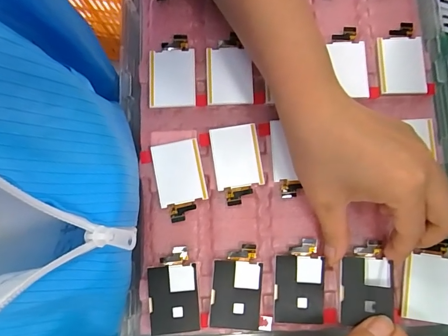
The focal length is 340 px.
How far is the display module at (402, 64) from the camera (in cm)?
26.8
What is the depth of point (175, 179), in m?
0.249
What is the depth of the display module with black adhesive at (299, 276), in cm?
24.0
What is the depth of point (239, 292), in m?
0.237
